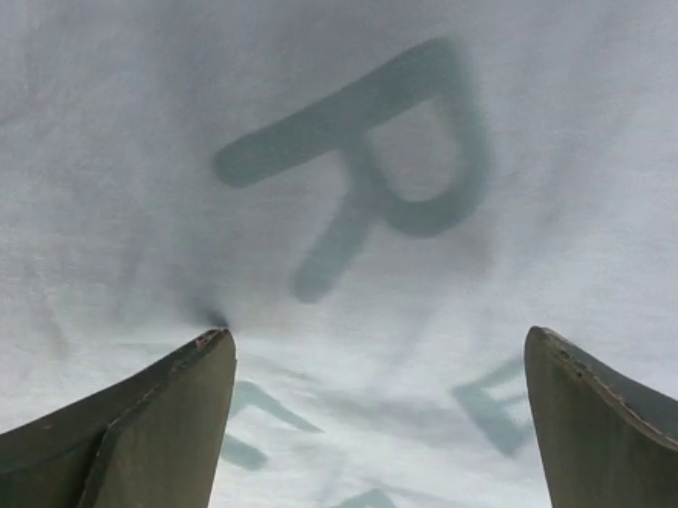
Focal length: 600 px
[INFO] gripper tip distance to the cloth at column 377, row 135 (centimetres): 5
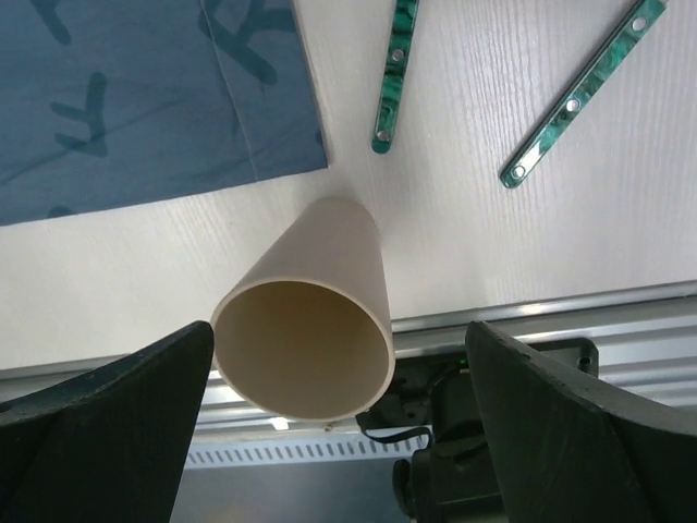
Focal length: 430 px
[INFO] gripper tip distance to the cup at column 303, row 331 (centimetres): 11
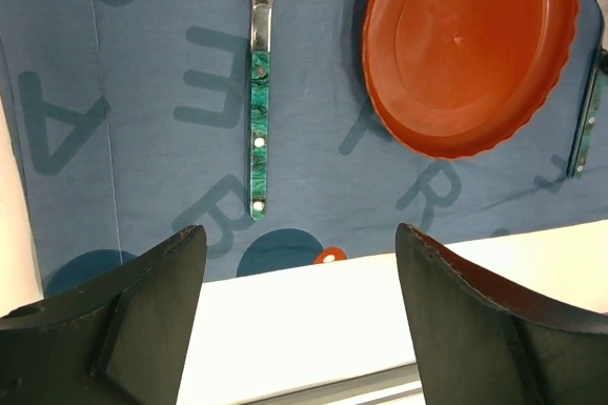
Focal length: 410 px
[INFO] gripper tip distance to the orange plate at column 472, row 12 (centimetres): 24
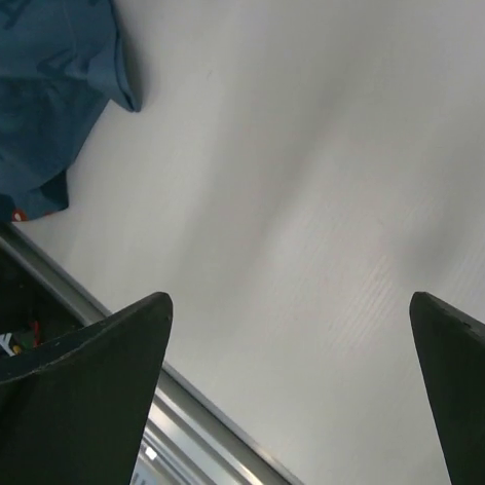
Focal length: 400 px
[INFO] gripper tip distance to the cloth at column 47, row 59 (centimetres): 39
